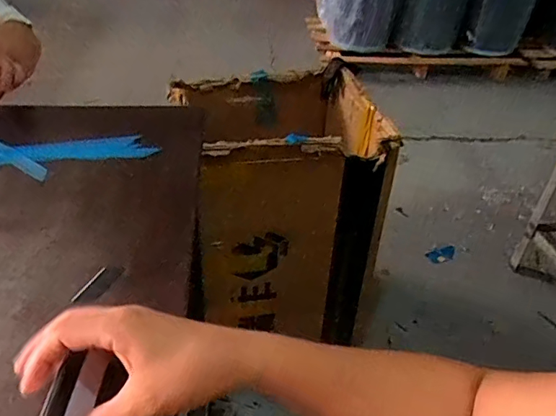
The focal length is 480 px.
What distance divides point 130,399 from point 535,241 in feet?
5.29

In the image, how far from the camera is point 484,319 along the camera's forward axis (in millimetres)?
1706

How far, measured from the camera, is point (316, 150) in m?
0.92

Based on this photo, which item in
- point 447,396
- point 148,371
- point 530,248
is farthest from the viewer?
point 530,248

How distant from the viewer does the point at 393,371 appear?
13.60 inches

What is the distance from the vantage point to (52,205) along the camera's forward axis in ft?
1.65

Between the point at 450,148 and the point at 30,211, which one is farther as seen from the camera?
the point at 450,148

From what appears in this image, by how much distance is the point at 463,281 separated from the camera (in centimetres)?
172.1

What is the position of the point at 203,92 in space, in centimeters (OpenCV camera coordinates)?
(-19.8, -30.9, 127.9)

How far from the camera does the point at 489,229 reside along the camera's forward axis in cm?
199.6

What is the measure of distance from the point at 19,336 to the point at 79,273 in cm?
7.7

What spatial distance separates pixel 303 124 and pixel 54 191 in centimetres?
88.1

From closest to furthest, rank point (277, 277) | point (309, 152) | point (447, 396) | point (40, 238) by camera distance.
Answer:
point (447, 396), point (40, 238), point (309, 152), point (277, 277)

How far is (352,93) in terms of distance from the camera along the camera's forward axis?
3.770 feet

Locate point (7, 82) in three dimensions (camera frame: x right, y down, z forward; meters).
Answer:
(-0.357, -0.166, 0.625)

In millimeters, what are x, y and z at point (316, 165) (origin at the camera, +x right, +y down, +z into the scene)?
(74, -83, 937)

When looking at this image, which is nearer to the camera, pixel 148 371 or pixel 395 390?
pixel 148 371

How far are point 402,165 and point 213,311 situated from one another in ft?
4.74

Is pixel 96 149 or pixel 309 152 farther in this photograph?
pixel 309 152

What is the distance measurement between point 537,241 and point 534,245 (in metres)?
0.02

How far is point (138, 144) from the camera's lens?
59.4 centimetres

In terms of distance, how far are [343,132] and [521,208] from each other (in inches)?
44.43

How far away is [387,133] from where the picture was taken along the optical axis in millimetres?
1009
